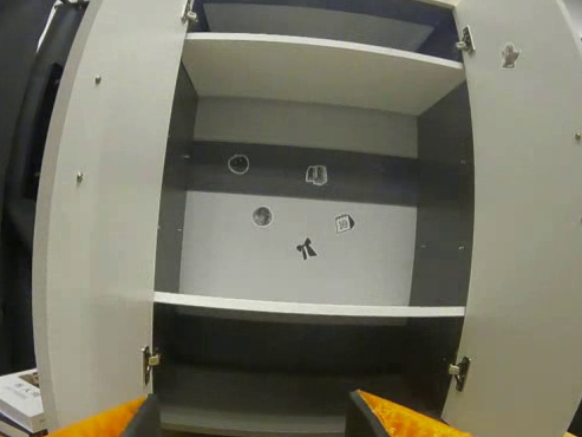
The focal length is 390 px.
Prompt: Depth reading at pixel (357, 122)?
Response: Maybe 72.6 centimetres.

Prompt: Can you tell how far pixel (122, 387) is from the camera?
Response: Around 32.1 centimetres.

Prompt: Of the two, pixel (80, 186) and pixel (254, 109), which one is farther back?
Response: Pixel (254, 109), by depth.

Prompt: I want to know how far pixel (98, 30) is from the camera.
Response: About 23.5 centimetres.

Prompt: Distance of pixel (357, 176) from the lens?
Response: The depth is 71.5 centimetres.

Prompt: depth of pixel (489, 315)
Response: Its depth is about 39.7 centimetres.

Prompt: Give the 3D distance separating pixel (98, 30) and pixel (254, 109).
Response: They're about 48.5 centimetres apart.

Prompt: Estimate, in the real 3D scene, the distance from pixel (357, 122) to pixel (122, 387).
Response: Around 65.4 centimetres.

